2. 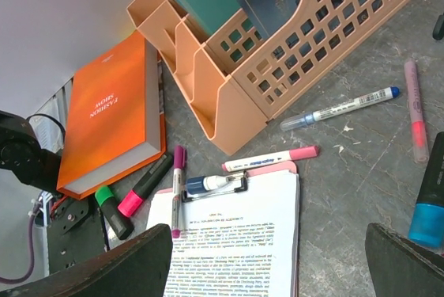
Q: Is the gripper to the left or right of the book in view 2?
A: Right
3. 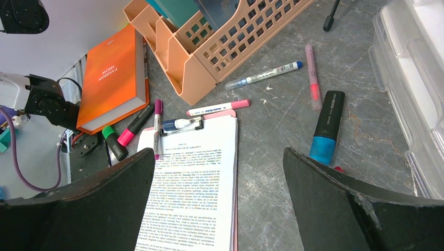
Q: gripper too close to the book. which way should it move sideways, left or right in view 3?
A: Right
